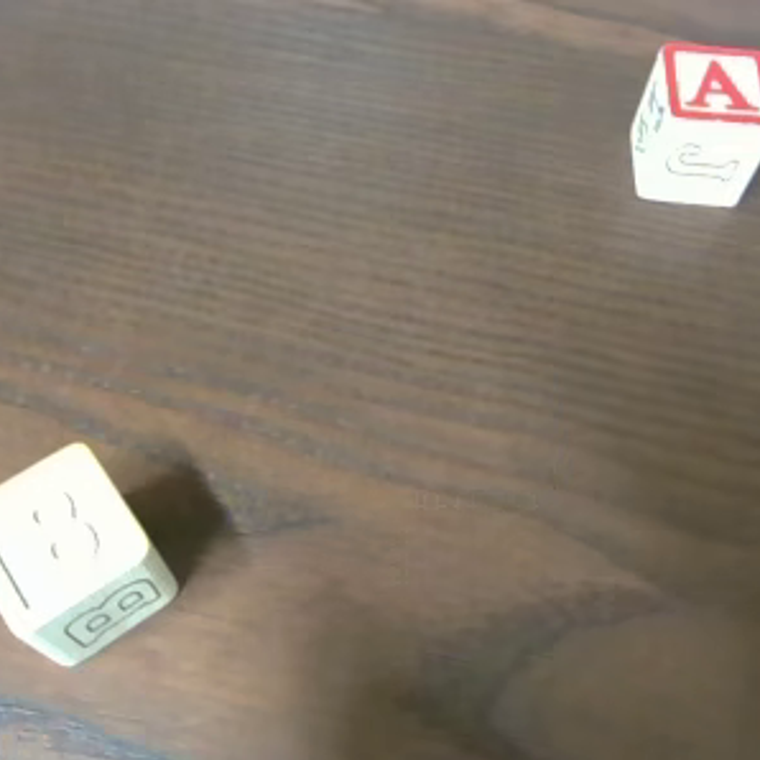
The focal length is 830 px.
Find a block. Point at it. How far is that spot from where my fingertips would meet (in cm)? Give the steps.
Where the fingertips would meet: pixel (380, 759), depth ≈ 9.5 cm
Block: pixel (75, 575), depth ≈ 15.8 cm
Forward = object depth − fingertip depth = 15.8 − 9.5 = 6.3 cm
Right of the fingertips ≈ -5.9 cm
Down from the fingertips ≈ -1.2 cm
Straight-line distance = √(forward² + right² + down²) = √(6.3² + (-5.9)² + (-1.2)²) = 8.7 cm
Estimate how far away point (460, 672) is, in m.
0.181
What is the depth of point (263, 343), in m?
0.216
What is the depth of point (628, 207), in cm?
24.0
